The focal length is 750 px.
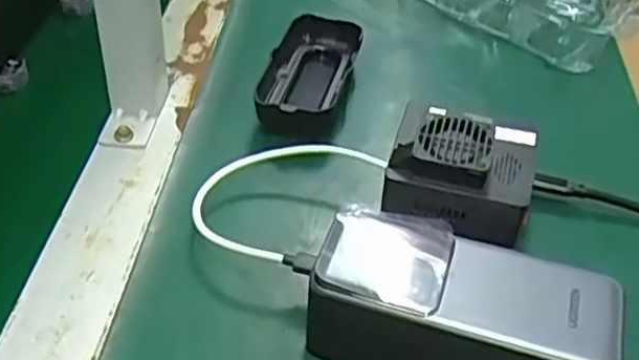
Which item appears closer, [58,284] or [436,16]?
[58,284]

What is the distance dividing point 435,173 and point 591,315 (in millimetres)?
110

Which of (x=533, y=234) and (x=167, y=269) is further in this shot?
(x=533, y=234)

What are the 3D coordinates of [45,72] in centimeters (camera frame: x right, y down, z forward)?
(-18.7, -7.3, 50.7)

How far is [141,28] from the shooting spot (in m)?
0.43

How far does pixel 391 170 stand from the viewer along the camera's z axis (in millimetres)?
400

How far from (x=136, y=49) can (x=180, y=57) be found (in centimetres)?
8.2

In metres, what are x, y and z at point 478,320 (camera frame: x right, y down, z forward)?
(0.065, 0.058, 0.315)

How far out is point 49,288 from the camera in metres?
0.37

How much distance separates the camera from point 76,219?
0.41m

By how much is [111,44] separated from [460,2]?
10.71 inches

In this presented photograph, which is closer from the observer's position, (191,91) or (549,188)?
(549,188)

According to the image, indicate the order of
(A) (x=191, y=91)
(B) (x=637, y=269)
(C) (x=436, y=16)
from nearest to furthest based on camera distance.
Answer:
(B) (x=637, y=269) < (A) (x=191, y=91) < (C) (x=436, y=16)

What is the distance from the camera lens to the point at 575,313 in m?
0.32

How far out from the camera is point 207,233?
1.261 feet

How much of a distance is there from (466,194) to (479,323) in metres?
0.10

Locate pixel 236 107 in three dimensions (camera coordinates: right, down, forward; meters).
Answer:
(-0.052, -0.046, 0.472)

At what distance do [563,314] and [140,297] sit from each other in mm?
195

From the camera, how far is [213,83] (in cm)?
49.3

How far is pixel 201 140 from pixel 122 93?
0.06 meters

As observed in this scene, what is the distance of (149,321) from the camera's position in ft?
1.18

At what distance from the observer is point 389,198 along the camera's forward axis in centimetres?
40.9

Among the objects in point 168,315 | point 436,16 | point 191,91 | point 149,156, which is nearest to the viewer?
point 168,315
